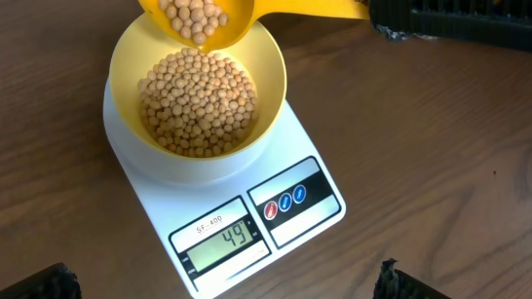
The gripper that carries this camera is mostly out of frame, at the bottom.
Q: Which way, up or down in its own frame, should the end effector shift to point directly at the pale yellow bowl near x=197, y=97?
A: Up.
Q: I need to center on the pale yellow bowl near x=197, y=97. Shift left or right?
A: Left.
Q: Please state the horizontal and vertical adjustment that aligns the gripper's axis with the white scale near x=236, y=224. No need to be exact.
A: Right 1 centimetre, down 8 centimetres.
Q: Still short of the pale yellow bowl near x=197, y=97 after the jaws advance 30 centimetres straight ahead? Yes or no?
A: No.
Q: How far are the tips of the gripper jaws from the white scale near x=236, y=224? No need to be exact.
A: 16 centimetres.
